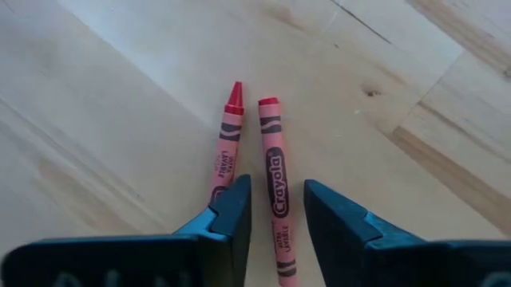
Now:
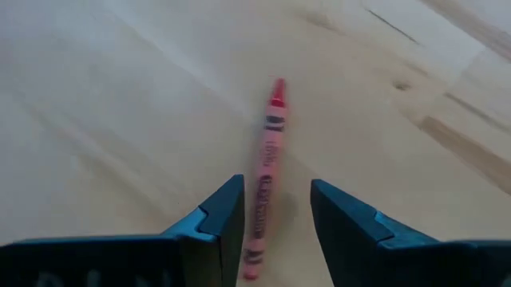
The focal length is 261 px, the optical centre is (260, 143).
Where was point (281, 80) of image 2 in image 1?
[238, 84]
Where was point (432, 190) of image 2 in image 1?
[398, 204]
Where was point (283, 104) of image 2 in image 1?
[239, 111]
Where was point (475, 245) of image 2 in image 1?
on the gripper
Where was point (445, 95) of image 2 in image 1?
[418, 104]
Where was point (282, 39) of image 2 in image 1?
[243, 37]
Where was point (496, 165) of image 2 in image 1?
[467, 181]
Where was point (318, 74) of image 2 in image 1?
[281, 77]
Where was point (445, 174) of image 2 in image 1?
[414, 189]
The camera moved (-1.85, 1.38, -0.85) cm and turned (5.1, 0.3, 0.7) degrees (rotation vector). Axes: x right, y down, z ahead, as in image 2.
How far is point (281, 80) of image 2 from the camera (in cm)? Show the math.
In image 1: (238, 84)
Lens distortion: small
With the camera's turn undone = (238, 84) rotated by (-5.1, -0.3, -0.7) degrees = (236, 108)
Parallax in x = 236 − 281 = -45 px
Pixels from centre = 236 − 260 = -24 px
Depth = (focal length × move right − pixels from centre × move ahead) ÷ parallax = (261 × (-1.85) − (-24) × (-0.85)) ÷ (-45) = (-482.85 − 20.4) ÷ (-45) = -503.25 ÷ (-45) = 11.2 cm
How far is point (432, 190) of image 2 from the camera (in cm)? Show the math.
In image 1: (398, 204)
Lens distortion: small
With the camera's turn undone = (398, 204) rotated by (-5.1, -0.3, -0.7) degrees = (401, 227)
Parallax in y = 227 − 190 = 37 px
Pixels from centre = 227 − 143 = 84 px
Depth = (focal length × move down − pixels from centre × move ahead) ÷ parallax = (261 × 1.38 − 84 × (-0.85)) ÷ 37 = (360.18 − (-71.4)) ÷ 37 = 431.58 ÷ 37 = 11.7 cm
